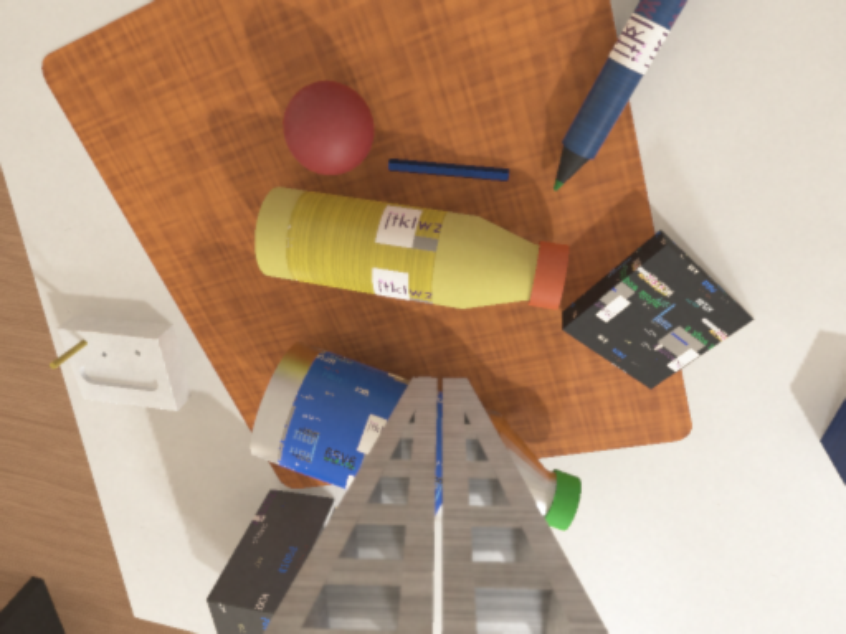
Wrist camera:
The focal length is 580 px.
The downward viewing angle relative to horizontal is 59°.
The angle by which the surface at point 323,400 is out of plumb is 35°.
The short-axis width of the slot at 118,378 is 14 mm.
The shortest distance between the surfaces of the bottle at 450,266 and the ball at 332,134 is 11 mm.
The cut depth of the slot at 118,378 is 4 mm.
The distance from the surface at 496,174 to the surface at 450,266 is 51 mm.
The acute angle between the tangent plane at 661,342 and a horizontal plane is 16°.
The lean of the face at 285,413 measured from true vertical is 57°.
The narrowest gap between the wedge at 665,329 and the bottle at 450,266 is 13 mm.
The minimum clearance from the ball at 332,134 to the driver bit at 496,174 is 12 mm.
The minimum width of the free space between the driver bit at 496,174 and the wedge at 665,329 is 67 mm.
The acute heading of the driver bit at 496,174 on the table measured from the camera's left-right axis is 2°.
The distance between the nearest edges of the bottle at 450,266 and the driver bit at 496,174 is 15 mm.
